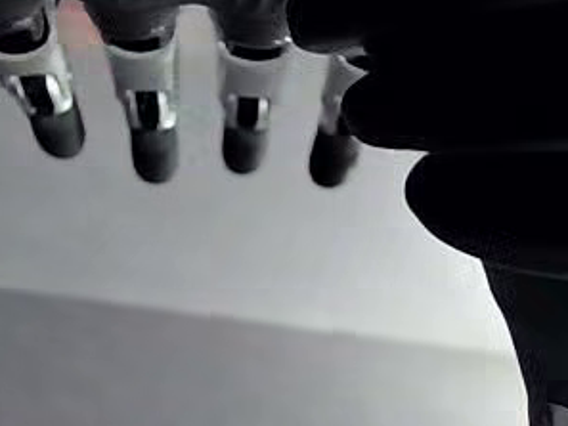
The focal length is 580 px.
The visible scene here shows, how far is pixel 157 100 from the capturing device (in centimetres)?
18.1

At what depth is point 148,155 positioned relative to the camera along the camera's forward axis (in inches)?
8.81

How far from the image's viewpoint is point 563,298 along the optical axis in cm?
7.4

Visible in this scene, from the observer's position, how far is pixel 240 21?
11.2cm

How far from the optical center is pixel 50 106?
188 millimetres

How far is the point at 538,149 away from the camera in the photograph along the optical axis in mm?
61

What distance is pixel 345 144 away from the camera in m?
0.204

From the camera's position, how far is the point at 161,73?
170 mm
